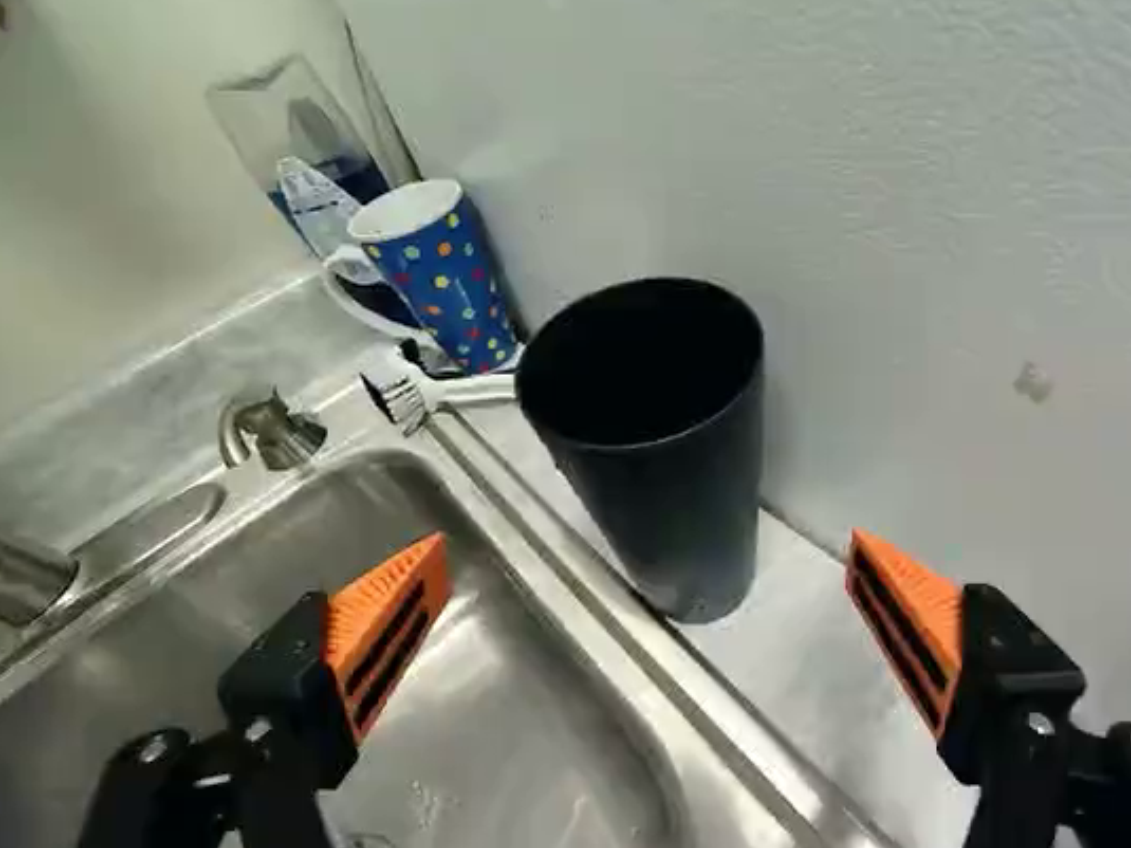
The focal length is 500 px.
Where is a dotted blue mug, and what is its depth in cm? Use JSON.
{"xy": [419, 233], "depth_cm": 35.3}
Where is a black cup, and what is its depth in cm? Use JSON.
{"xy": [639, 385], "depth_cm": 22.9}
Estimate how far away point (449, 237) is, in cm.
36.9
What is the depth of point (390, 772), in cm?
44.9
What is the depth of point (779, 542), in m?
0.30
